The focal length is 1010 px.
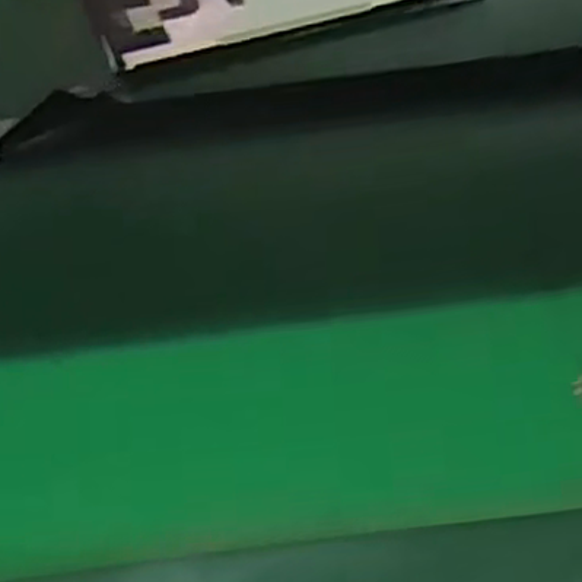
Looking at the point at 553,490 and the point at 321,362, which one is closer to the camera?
the point at 553,490

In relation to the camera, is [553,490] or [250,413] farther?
[250,413]

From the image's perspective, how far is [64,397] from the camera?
0.629m

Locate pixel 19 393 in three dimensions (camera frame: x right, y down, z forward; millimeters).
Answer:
(-169, 64, 619)

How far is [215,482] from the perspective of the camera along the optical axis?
0.637 m

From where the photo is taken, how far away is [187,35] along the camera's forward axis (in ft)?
2.358

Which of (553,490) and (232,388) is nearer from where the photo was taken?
(553,490)

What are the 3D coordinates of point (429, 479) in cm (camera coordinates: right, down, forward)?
(8.4, 11.5, 61.5)

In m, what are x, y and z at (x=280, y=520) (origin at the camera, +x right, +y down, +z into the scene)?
(-0.006, 0.144, 0.627)

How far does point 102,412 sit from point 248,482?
103 mm

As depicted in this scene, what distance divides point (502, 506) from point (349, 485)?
0.093 meters

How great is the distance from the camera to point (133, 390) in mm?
640

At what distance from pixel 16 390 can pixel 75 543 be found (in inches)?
4.03

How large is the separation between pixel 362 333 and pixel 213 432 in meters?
0.114

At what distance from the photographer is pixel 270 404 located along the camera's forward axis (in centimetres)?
64.4

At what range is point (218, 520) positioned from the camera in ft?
2.069

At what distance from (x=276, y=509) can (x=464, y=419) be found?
5.08 inches

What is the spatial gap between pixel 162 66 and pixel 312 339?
217mm

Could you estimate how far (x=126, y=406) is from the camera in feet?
2.090

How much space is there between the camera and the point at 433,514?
0.610 meters

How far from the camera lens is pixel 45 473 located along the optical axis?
0.616 metres
